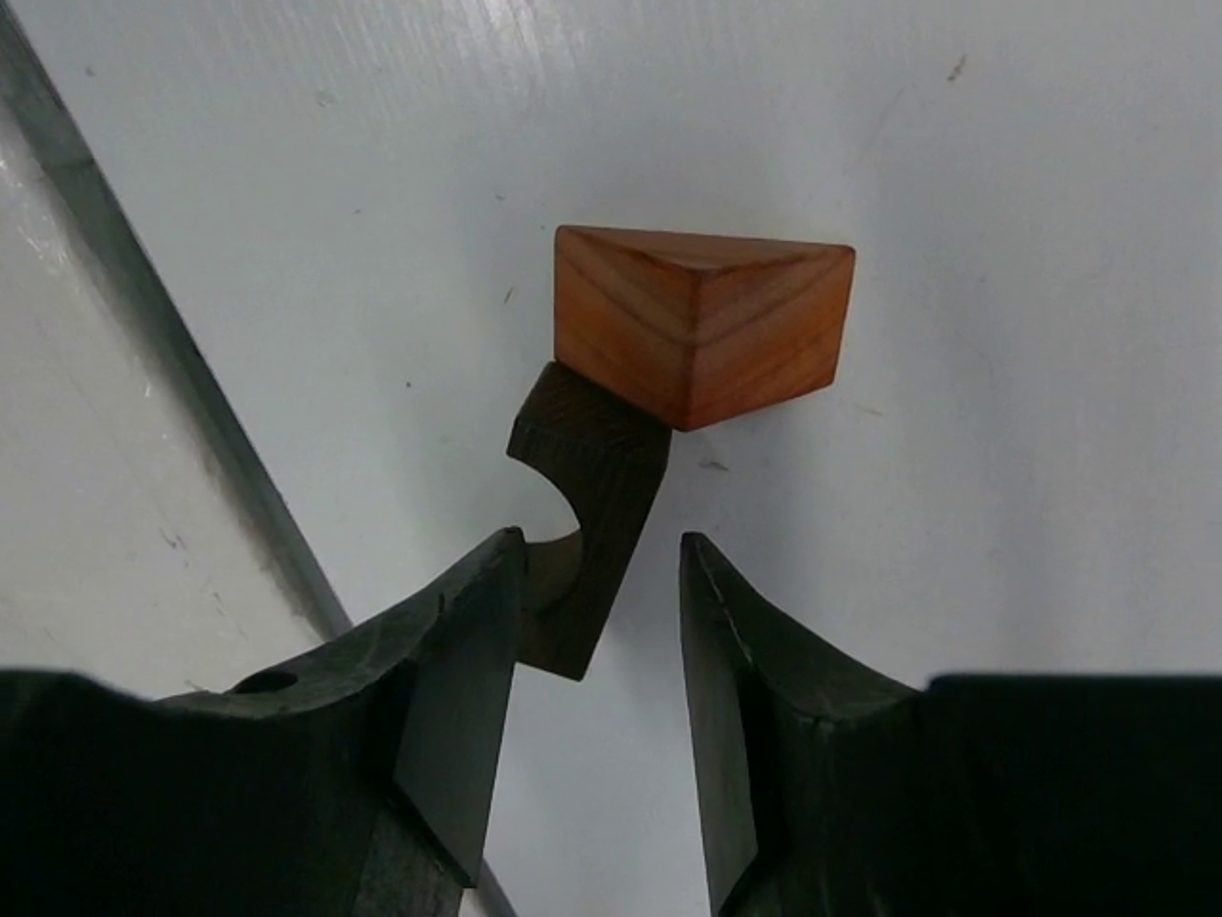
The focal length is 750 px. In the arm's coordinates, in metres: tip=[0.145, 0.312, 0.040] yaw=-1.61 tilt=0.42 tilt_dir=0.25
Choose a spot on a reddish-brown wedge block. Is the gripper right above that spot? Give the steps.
Reddish-brown wedge block: at (707, 329)
Going straight down, the gripper lands at: (599, 547)
Error right in the picture ≈ 0.019 m
Error up in the picture ≈ 0.045 m
Picture right, in the arm's axes = (cos(yaw), sin(yaw)) = (cos(-1.61), sin(-1.61)) = (-0.039, -0.999)
Picture up, in the arm's axes = (-sin(yaw), cos(yaw)) = (0.999, -0.039)
Move = error right * picture right + error up * picture up = 0.019 * (-0.039, -0.999) + 0.045 * (0.999, -0.039) = (0.044, -0.021) m
Target = tip + move = (0.145, 0.312) + (0.044, -0.021) = (0.189, 0.291) m
Length of the move = sqrt(0.044^2 + (-0.021)^2) = 0.049 m
Lined up (within 0.02 m)? 0.049 >= 0.02, so no
